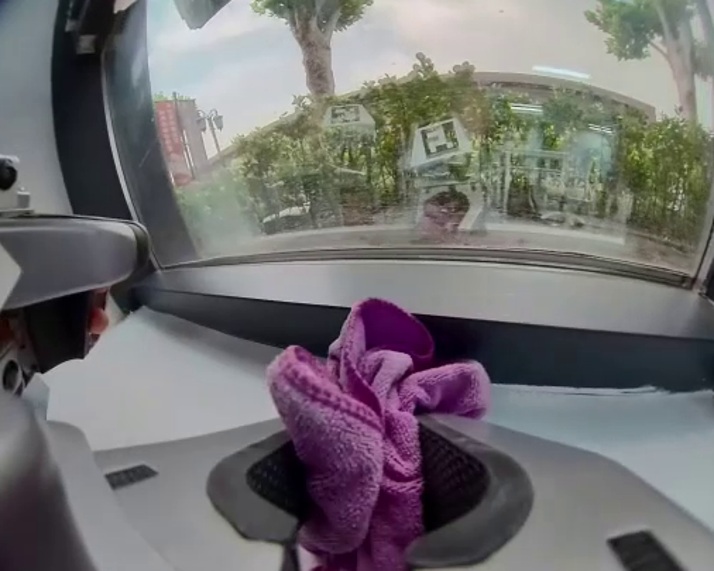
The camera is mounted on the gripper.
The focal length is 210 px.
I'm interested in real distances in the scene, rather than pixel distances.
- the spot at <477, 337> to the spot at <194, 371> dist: 0.230 m.
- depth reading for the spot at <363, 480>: 0.059 m.
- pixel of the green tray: Can't see any green tray.
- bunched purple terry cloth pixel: <366, 436>
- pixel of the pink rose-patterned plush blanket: No pink rose-patterned plush blanket visible.
